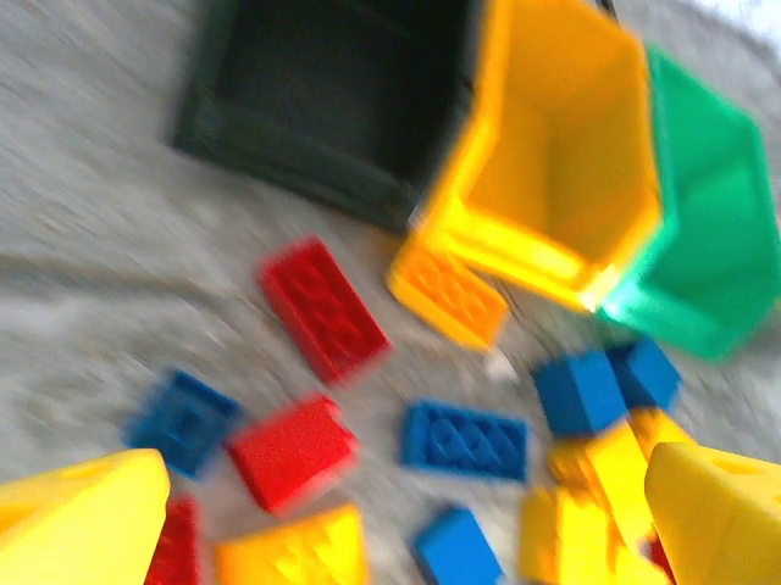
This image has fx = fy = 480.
To bring the red brick seen at <292, 451> horizontally closer to the blue brick seen at <465, 438>, is moving it rightward in the image the wrong way?
no
Going sideways from the right border of the picture to the red brick seen at <292, 451>, would the path cross the blue brick seen at <465, 438>'s horizontal position?
yes
